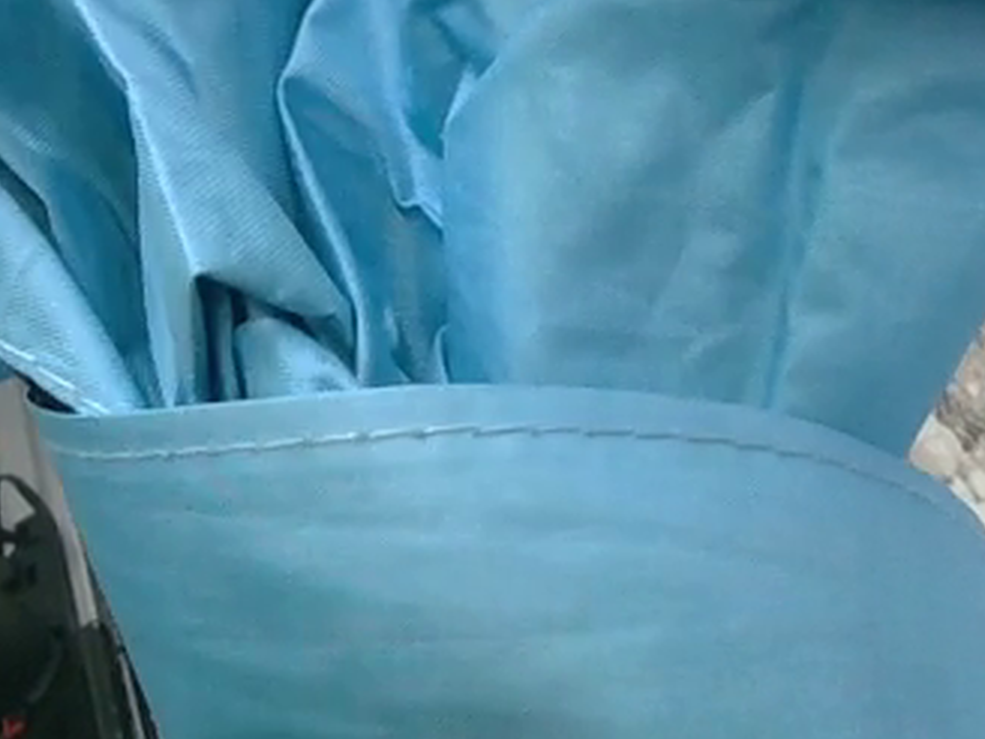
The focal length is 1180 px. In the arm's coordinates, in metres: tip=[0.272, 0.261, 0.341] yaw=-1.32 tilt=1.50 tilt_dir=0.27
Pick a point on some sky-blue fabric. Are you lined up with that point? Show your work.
Sky-blue fabric: pixel (563, 127)
Where the gripper would land if lowered vertically: (527, 636)
Offset right in the image: about 0.025 m
Offset up in the image: about 0.015 m
Image right, in the arm's axes = (cos(yaw), sin(yaw)) = (cos(-1.32), sin(-1.32)) = (0.248, -0.969)
Image up, in the arm's axes = (-sin(yaw), cos(yaw)) = (0.969, 0.248)
Move = offset right * image right + offset up * image up = 0.025 * (0.248, -0.969) + 0.015 * (0.969, 0.248) = (0.021, -0.021) m
New position = tip + move = (0.272, 0.261) + (0.021, -0.021) = (0.293, 0.240) m
Distance to move = sqrt(0.021^2 + (-0.021)^2) = 0.030 m
Lined up (within 0.02 m)? 0.030 >= 0.02, so no
